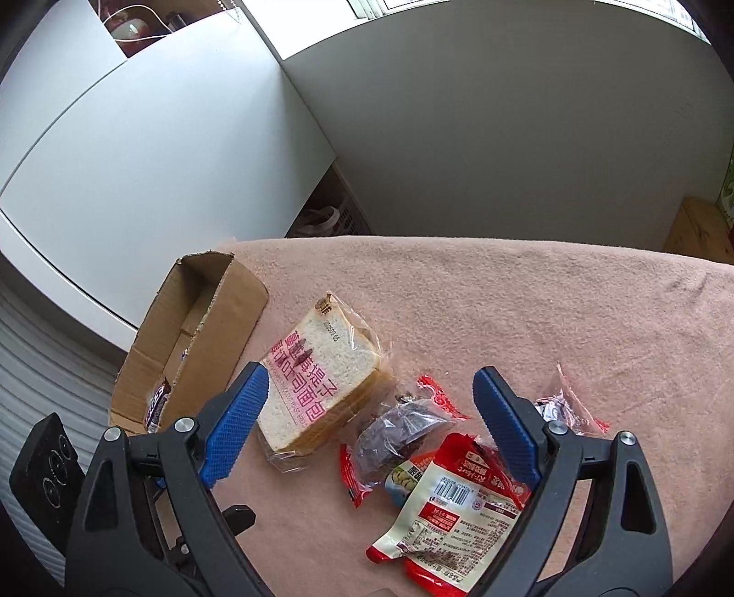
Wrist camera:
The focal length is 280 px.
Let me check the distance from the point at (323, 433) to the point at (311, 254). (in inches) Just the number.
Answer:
7.6
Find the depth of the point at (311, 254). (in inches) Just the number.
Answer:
12.0
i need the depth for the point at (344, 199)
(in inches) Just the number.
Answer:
32.5
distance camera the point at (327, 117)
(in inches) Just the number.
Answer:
24.2
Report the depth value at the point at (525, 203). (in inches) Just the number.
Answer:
24.4
